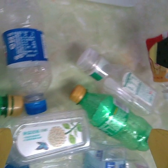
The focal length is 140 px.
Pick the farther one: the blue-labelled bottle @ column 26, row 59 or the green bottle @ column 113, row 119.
The green bottle
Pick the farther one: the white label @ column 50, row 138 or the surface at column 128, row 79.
The surface at column 128, row 79
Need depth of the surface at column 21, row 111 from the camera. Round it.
19 centimeters
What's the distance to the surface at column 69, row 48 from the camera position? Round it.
26 centimeters
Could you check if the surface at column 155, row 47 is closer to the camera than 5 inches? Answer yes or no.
No
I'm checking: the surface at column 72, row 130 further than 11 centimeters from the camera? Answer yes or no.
Yes
